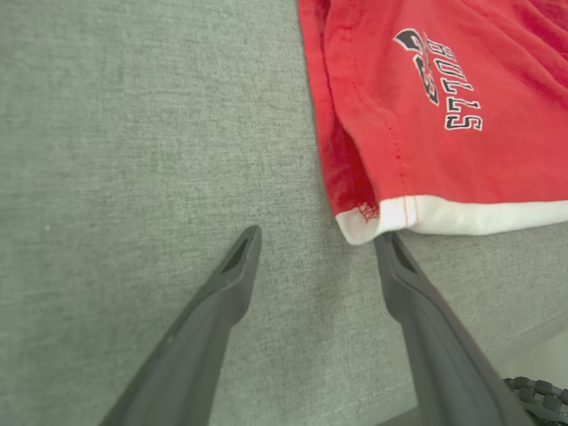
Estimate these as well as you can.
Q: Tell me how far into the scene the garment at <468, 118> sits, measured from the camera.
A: 137 mm
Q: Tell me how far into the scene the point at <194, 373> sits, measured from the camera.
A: 64 mm
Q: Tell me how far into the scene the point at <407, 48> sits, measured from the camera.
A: 120 mm
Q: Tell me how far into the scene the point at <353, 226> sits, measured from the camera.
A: 106 mm
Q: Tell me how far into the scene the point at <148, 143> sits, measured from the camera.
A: 97 mm
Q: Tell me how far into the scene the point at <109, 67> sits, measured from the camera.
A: 99 mm
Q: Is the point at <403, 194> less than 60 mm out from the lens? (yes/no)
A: No
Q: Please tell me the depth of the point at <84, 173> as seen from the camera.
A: 90 mm
